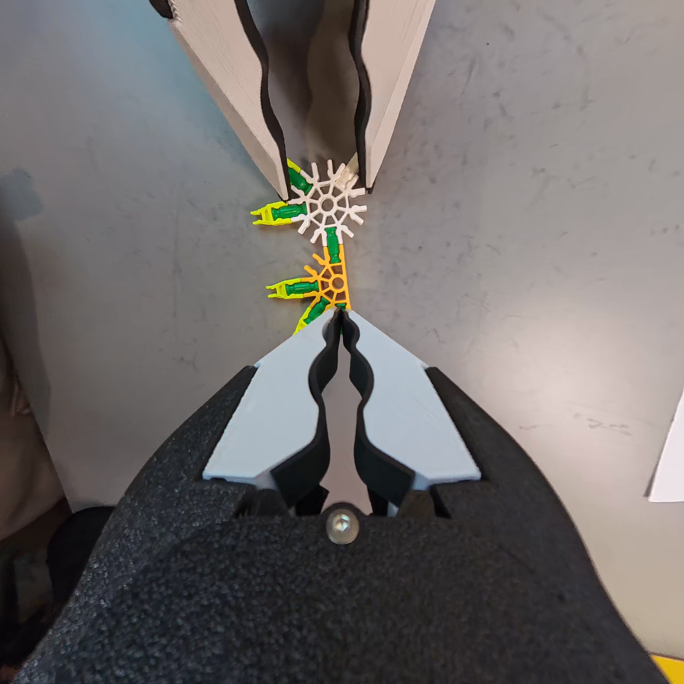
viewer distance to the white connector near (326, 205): 0.14 meters
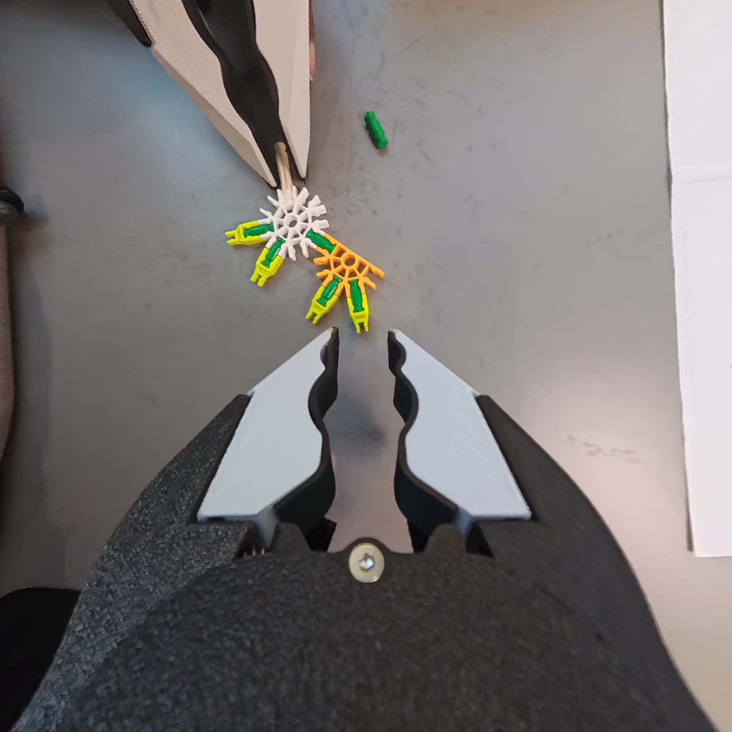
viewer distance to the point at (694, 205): 0.15 meters
